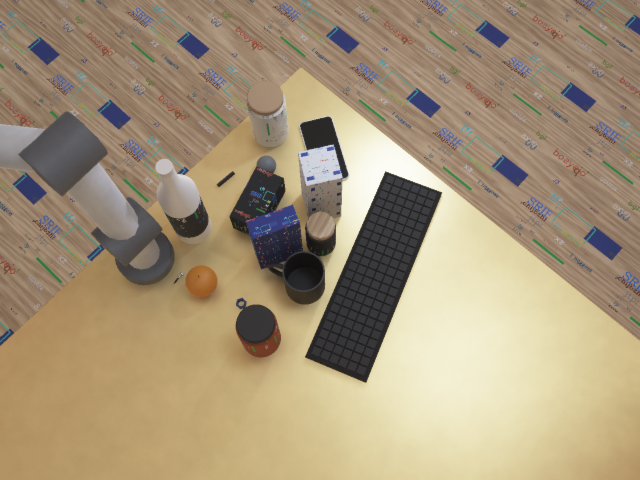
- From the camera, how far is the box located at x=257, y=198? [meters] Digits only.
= 1.55
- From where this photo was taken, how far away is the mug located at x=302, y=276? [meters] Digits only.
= 1.56
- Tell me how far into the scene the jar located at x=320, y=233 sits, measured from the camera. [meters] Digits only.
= 1.48
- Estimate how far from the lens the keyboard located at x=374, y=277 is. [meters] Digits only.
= 1.55
